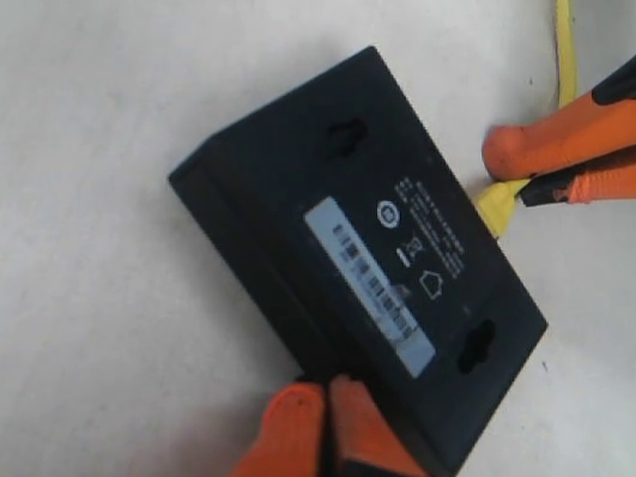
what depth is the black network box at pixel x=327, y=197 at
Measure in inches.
Approx. 4.6 in.

